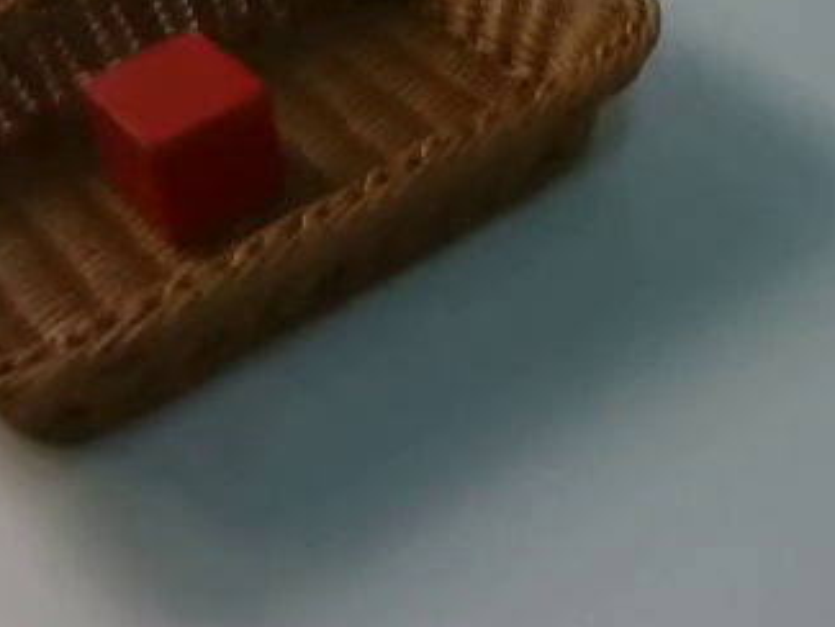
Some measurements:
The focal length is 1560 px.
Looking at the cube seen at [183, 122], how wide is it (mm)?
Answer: 67 mm
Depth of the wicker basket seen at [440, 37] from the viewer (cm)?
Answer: 66.8 cm
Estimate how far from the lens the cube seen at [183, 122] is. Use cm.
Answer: 55.7 cm
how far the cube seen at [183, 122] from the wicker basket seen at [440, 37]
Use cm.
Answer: 14.8 cm
